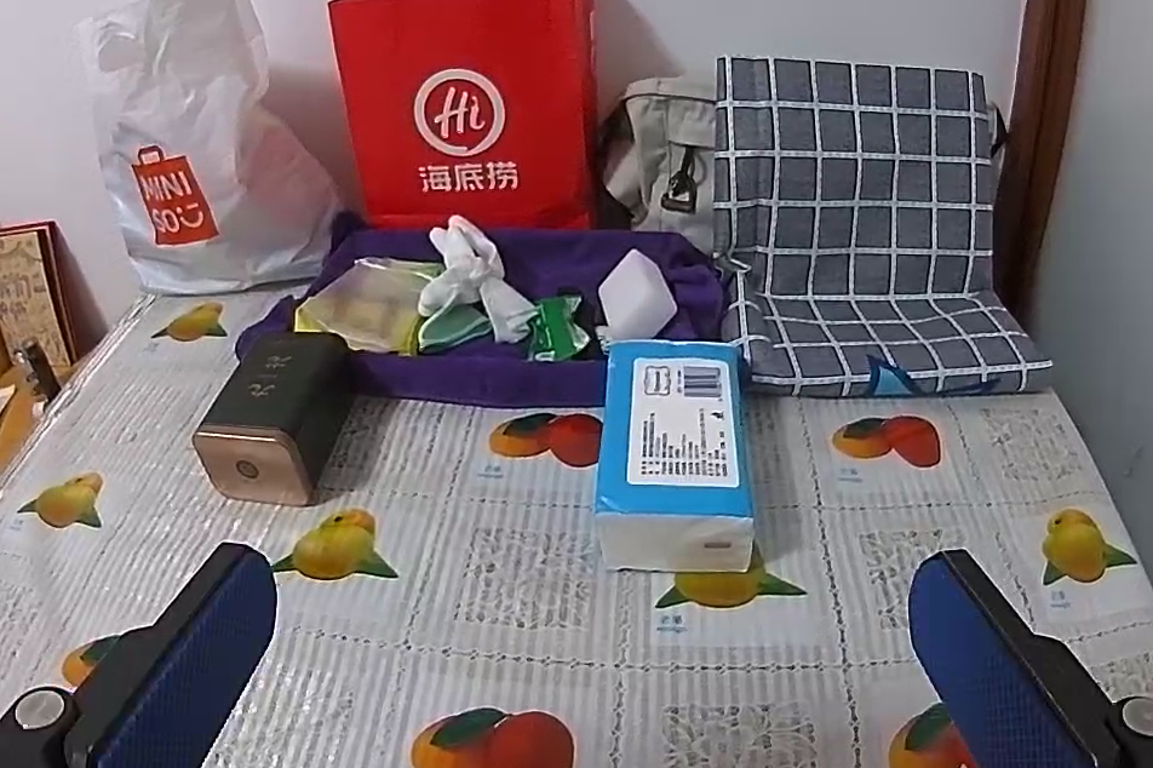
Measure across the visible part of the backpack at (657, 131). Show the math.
Actual span ≈ 14.5 cm
Endpoints: (656, 230), (658, 77)
Span in the image = √((658 - 656)² + (230 - 77)²) = 153 px
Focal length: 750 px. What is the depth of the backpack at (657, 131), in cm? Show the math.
Distance from the camera = focal length × actual span / span in the image = 750 × 14.5 / 153 = 71.1 cm
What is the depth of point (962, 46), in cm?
70.5
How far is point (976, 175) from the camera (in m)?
0.619
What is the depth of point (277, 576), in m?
0.436
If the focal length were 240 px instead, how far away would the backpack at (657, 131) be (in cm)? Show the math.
Distance from the camera = focal length × actual span / span in the image = 240 × 14.5 / 153 = 22.7 cm
